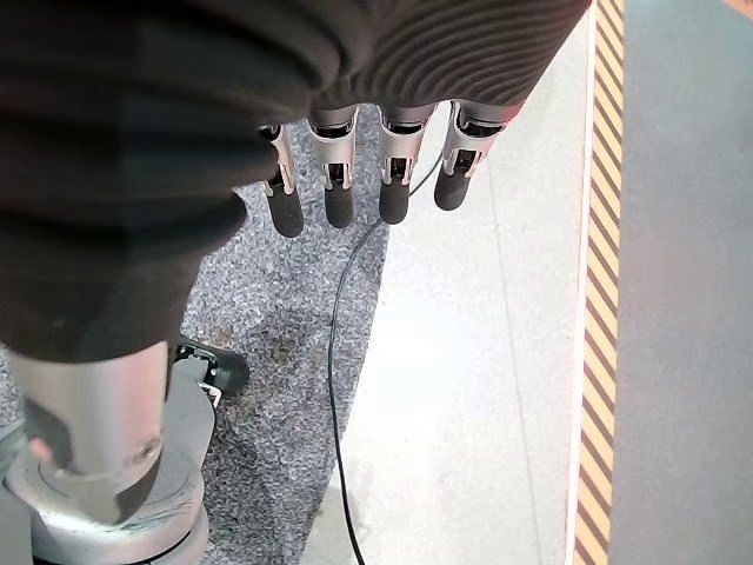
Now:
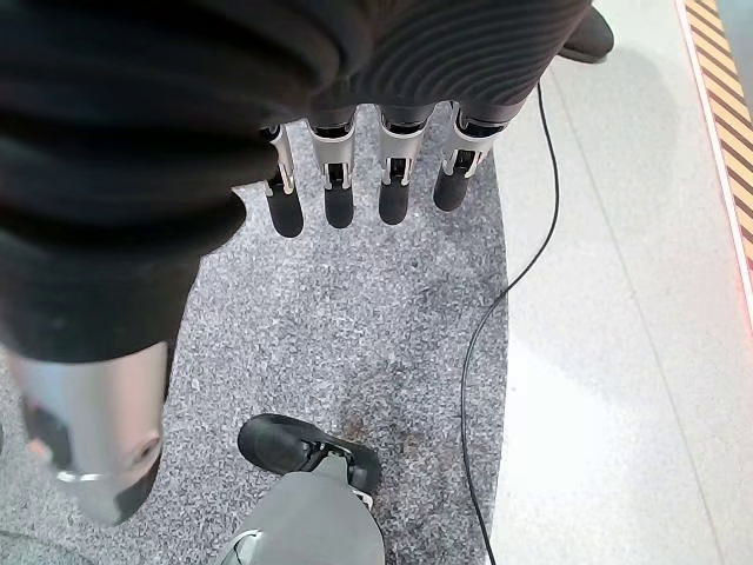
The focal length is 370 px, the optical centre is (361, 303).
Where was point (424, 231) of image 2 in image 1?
hidden
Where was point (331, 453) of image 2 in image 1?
[192, 356]
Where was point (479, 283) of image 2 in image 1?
[366, 200]
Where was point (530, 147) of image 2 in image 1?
hidden
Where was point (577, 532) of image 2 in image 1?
[418, 422]
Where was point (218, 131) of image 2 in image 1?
on the gripper
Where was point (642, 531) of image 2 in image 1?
[469, 420]
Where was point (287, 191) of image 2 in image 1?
on the gripper
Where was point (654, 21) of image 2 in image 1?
out of view
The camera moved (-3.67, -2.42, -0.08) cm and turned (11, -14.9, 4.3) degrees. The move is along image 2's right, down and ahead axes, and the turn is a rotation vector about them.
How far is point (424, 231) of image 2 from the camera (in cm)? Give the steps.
In image 1: hidden, so can't triangulate
Estimated depth ≈ 62.3 cm
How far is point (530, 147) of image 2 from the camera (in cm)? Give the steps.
In image 1: hidden, so can't triangulate
Estimated depth ≈ 69.2 cm
